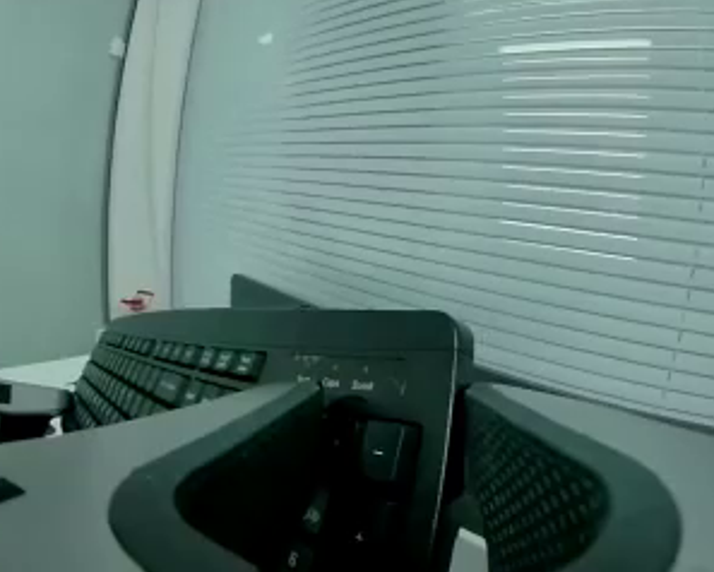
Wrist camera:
Question: Range to point x=614, y=292, in inches? Reply in plain English.
Answer: From the look of it, point x=614, y=292 is 12 inches from the camera.

Question: Camera distance of point x=376, y=162, in inches? Reply in plain English.
Answer: Looking through the camera, point x=376, y=162 is about 18 inches away.

Question: Report the depth value at the blinds near x=597, y=63. Answer in inches. Reply in plain English.
Answer: The camera is separated from the blinds near x=597, y=63 by 10 inches.

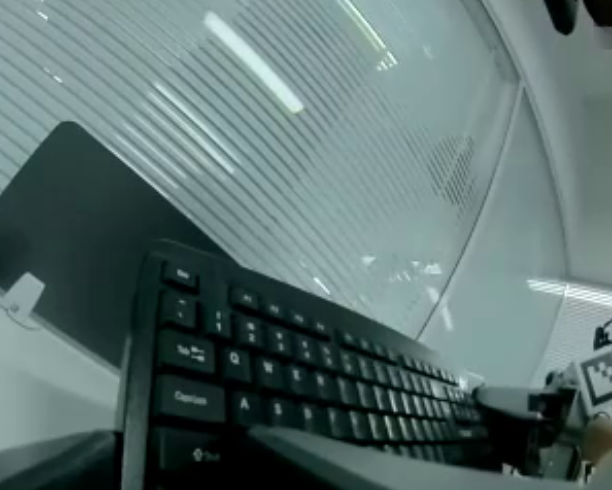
Question: Range to point x=357, y=101, in inches? Reply in plain English.
Answer: From the look of it, point x=357, y=101 is 25 inches from the camera.

Question: Camera distance of point x=62, y=416, in inches? Reply in plain English.
Answer: Looking through the camera, point x=62, y=416 is about 8 inches away.

Question: Report the depth value at point x=363, y=147. Answer in inches. Reply in plain English.
Answer: The camera is separated from point x=363, y=147 by 25 inches.

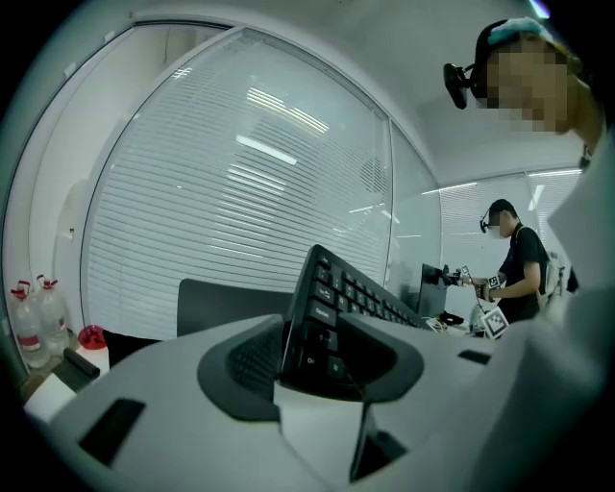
Question: Range to point x=436, y=244, in inches? Reply in plain English.
Answer: From the look of it, point x=436, y=244 is 48 inches from the camera.

Question: Camera distance of point x=341, y=237, in inches? Reply in plain English.
Answer: Looking through the camera, point x=341, y=237 is about 22 inches away.

Question: Report the depth value at point x=280, y=266. Answer in inches. Reply in plain English.
Answer: The camera is separated from point x=280, y=266 by 17 inches.

